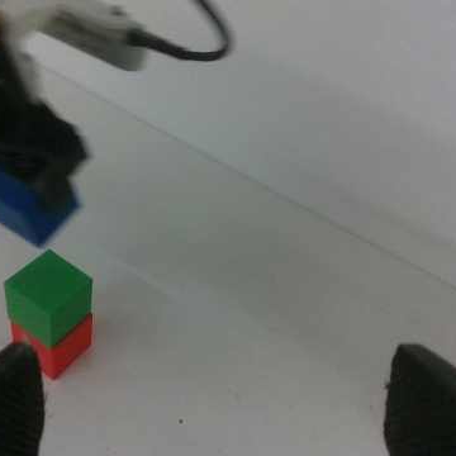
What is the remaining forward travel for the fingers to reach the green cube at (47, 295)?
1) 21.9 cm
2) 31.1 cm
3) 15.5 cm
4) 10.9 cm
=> 2
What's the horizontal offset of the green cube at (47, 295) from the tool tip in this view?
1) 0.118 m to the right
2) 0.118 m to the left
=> 2
